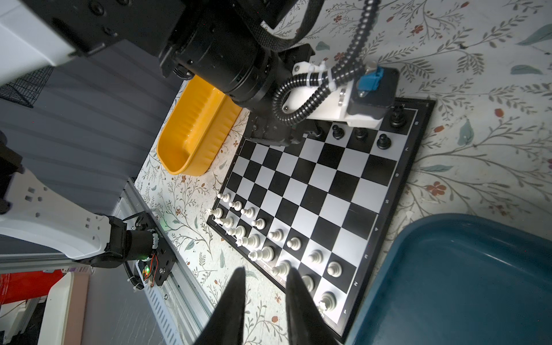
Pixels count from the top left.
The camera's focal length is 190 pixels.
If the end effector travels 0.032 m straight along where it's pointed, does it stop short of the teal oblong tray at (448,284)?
yes
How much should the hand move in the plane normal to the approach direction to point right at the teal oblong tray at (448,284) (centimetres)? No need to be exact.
18 cm right and 9 cm down
